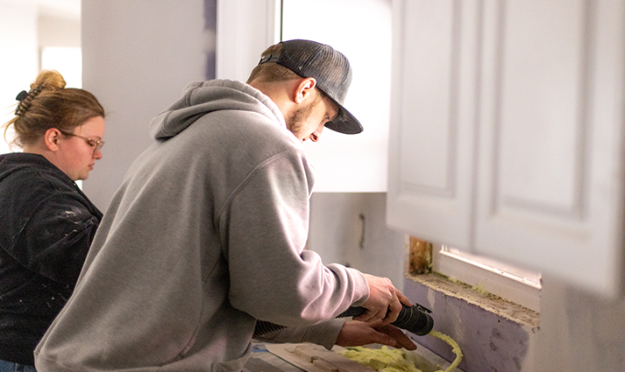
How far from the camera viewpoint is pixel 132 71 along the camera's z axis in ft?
8.24

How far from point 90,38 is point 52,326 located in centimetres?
167

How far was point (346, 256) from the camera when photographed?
7.76ft

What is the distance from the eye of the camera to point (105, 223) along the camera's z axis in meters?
1.17

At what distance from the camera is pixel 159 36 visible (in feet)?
8.31

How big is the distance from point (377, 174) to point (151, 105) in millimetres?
1124

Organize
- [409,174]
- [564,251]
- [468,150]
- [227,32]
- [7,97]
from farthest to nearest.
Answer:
[7,97]
[227,32]
[409,174]
[468,150]
[564,251]

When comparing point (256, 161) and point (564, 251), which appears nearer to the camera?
point (564, 251)

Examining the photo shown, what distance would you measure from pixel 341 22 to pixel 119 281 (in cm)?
117

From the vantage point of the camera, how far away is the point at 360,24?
1.89 metres

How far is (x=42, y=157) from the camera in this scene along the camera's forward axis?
1650 mm

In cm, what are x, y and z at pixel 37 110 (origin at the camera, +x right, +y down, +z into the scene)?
(-80, -22, 175)

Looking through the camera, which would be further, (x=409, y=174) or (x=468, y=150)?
(x=409, y=174)

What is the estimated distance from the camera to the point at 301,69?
1319 millimetres

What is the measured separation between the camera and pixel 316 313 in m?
1.08

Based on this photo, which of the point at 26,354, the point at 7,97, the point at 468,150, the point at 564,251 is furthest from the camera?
the point at 7,97

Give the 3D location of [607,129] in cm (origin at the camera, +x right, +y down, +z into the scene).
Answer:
(33, -6, 66)

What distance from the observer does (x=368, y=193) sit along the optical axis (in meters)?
2.22

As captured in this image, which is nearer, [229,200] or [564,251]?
[564,251]

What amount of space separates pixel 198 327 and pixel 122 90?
5.61ft

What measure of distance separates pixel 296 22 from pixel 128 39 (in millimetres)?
949

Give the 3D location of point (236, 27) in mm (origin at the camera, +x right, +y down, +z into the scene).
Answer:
(-278, -579, 2196)

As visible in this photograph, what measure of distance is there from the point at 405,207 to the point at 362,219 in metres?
1.19
